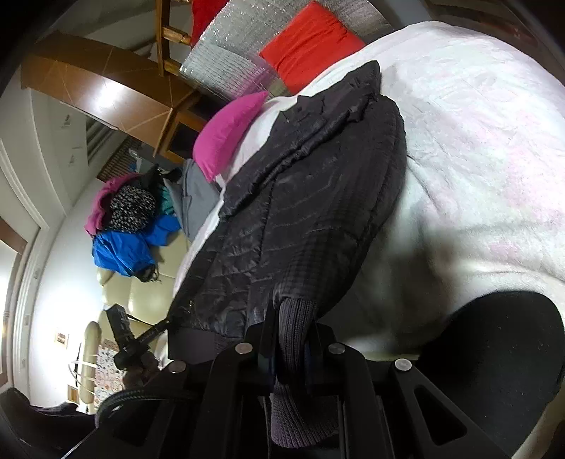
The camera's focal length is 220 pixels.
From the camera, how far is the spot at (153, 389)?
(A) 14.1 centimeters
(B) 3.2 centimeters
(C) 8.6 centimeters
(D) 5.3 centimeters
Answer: (D) 5.3 centimeters
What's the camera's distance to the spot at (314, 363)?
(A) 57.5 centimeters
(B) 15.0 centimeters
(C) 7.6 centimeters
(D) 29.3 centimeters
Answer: (C) 7.6 centimeters
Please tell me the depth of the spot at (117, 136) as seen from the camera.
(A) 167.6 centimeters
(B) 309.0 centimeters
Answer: (B) 309.0 centimeters
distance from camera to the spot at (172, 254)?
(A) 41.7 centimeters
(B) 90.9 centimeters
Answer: (B) 90.9 centimeters
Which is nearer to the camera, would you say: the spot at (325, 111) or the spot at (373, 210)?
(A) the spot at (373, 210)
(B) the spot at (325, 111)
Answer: (A) the spot at (373, 210)
